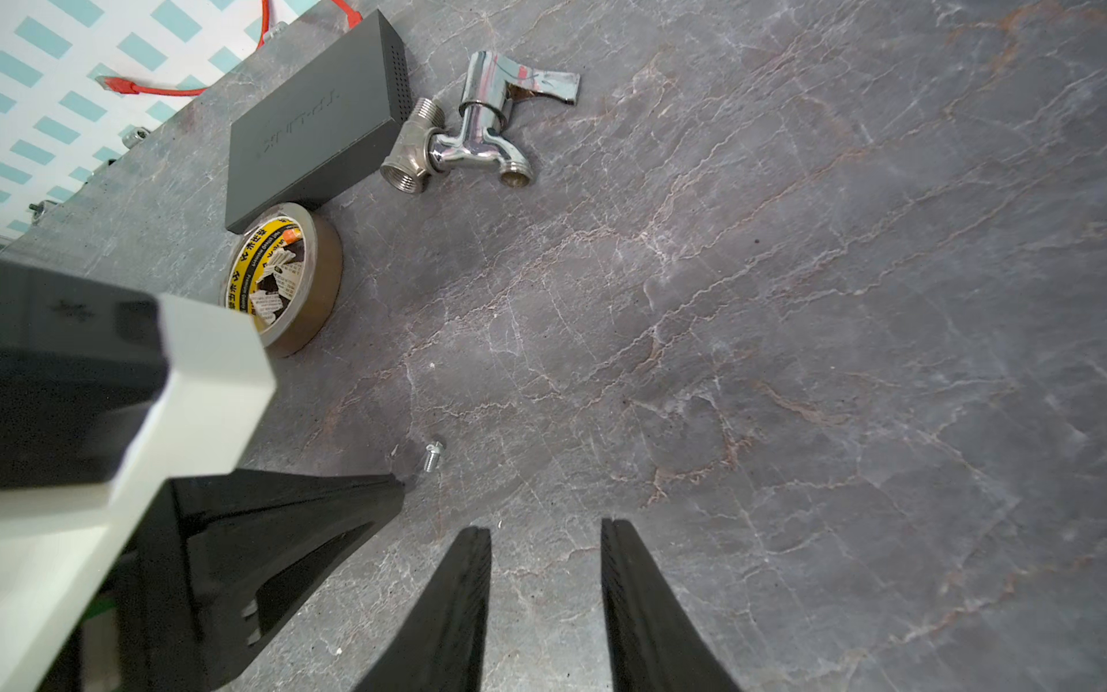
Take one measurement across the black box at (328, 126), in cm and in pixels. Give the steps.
True size ≈ 17.1 cm
Edge pixels: (226, 209), (405, 65)
Size in pixels = sqrt((405 - 226)^2 + (209 - 65)^2) = 230 px
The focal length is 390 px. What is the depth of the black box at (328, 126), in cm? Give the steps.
Depth = focal length * true size / size in pixels = 390 * 17.1 / 230 = 29.0 cm
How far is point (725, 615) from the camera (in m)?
0.14
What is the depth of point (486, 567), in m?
0.10
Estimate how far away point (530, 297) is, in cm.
20.5
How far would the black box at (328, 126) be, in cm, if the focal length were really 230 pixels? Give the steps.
Depth = focal length * true size / size in pixels = 230 * 17.1 / 230 = 17.1 cm
